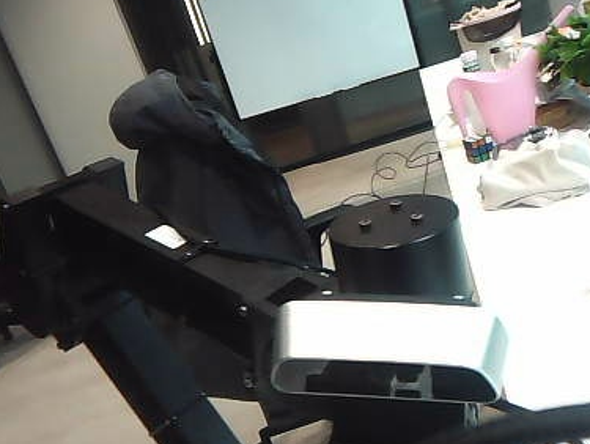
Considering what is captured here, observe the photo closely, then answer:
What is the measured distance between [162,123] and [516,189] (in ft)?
2.51

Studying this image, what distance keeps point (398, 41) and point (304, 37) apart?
0.60 meters

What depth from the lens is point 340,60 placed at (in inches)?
181.55

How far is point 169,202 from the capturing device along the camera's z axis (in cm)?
163.1

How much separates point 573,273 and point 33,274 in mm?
774

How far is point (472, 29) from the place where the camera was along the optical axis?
235.2 centimetres

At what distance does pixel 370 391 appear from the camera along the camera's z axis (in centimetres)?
24.5

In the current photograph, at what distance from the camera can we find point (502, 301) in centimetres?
101.0

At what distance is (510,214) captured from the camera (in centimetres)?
132.8

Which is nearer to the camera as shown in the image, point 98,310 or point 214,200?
point 98,310

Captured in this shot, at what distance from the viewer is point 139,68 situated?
5.13m

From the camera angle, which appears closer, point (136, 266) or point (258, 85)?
point (136, 266)

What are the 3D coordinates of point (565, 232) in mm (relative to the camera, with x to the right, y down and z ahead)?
(454, 17, 1160)

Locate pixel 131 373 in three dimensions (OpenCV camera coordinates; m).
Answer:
(-0.118, 0.110, 0.539)

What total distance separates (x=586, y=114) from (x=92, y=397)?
2.24m

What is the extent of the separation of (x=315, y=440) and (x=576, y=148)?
4.660 feet

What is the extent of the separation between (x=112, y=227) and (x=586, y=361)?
0.58m

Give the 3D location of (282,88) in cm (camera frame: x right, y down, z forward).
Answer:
(-8.0, -86.8, 471.1)

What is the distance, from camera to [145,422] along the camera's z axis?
548 mm

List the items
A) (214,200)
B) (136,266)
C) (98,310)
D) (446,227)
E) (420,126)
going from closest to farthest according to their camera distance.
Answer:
(446,227) < (136,266) < (98,310) < (214,200) < (420,126)

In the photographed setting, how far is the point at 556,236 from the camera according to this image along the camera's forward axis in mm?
1160

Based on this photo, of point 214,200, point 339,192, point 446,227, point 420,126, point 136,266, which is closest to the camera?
point 446,227

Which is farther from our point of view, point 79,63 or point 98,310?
point 79,63
